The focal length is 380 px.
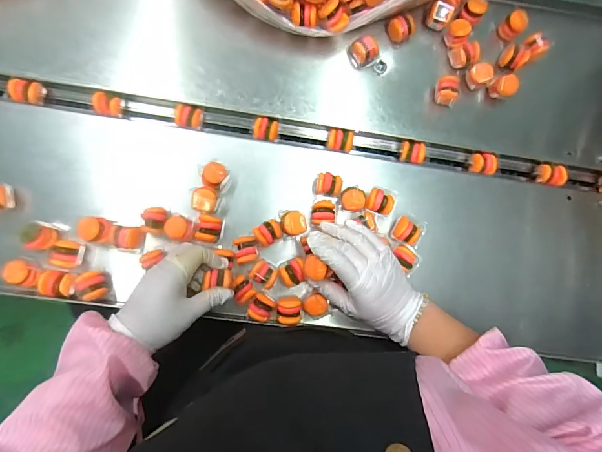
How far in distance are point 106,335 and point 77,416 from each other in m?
0.07

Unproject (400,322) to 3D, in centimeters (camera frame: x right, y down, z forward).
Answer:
(11.2, 10.8, 42.0)

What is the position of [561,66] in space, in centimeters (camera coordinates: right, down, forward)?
(45.3, -27.8, 65.2)

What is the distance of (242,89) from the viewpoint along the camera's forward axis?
0.50 meters

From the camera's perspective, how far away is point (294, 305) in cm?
45.3

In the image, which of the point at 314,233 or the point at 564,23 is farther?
the point at 564,23

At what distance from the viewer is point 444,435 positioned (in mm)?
218

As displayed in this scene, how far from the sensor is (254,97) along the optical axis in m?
0.49

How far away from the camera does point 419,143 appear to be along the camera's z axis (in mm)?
514

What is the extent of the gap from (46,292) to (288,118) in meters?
0.36

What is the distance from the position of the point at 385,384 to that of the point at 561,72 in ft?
2.24

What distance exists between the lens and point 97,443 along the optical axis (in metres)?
0.33

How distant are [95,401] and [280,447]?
7.70 inches

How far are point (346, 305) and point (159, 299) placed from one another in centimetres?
20.0

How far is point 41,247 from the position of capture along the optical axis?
43.1 centimetres

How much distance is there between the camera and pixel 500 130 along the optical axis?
0.81m

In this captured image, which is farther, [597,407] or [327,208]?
[327,208]

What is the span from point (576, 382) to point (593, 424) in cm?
4.6

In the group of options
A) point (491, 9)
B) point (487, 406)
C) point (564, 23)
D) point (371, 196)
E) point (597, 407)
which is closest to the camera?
point (487, 406)

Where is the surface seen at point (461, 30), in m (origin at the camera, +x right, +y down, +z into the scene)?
(0.215, -0.262, 0.502)

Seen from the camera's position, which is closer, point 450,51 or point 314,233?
point 314,233

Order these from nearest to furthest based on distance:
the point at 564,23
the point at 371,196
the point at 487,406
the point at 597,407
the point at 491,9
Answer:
1. the point at 487,406
2. the point at 597,407
3. the point at 371,196
4. the point at 491,9
5. the point at 564,23

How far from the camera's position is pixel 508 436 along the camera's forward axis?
8.72 inches
